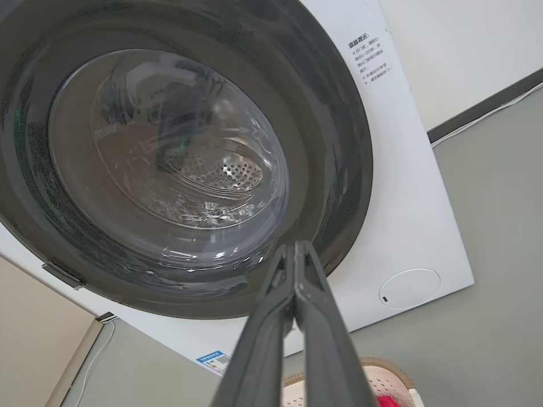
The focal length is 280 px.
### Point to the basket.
<381, 379>

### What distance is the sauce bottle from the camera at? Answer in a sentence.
I don't see any sauce bottle in this image.

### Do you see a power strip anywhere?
no

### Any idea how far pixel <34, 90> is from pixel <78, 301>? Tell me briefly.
roughly 101.0 cm

